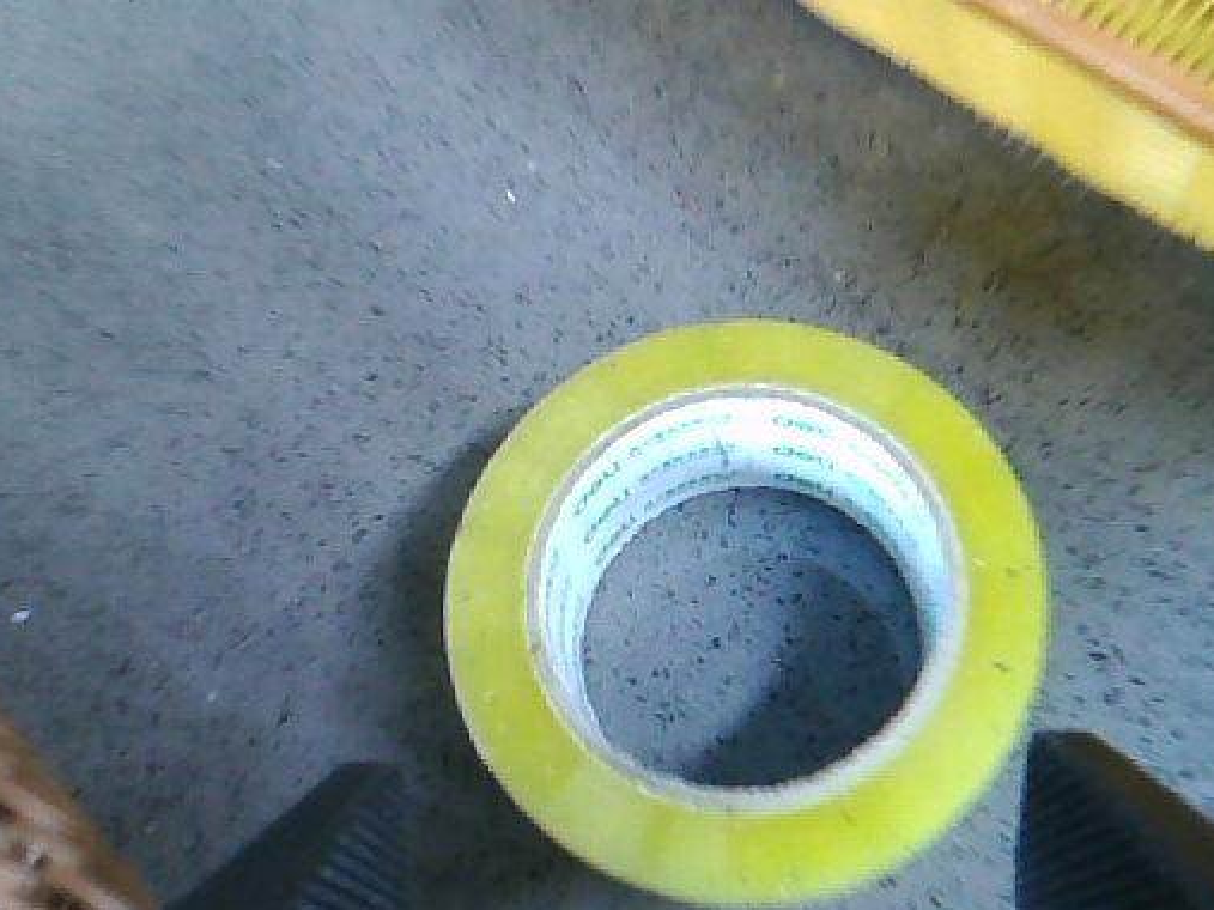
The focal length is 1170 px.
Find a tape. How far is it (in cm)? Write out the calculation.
Position in the image: (707, 408)
Edge pixels: (536, 821), (955, 403)
Size in the image = √((955 − 536)² + (821 − 403)²) = 592 px
True size ≈ 11.2 cm
Depth = focal length × true size / size in the image = 1170 × 11.2 / 592 = 22.1 cm
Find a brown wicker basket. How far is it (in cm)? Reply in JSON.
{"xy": [58, 896], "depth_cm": 18.9}
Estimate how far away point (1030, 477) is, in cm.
26.7
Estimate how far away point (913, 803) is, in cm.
20.4
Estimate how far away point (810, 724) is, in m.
0.255
